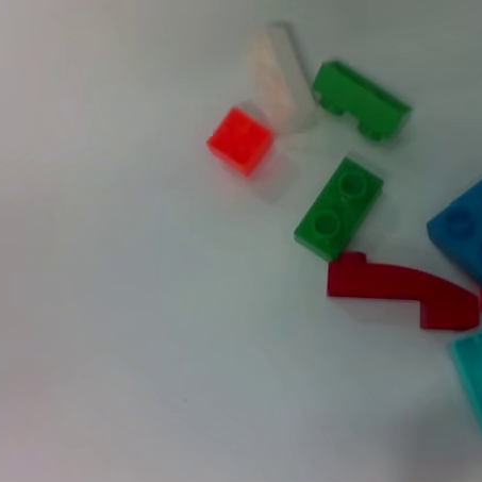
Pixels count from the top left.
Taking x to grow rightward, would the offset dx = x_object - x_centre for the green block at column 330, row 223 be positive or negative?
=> positive
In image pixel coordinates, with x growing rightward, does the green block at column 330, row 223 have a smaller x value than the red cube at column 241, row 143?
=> no
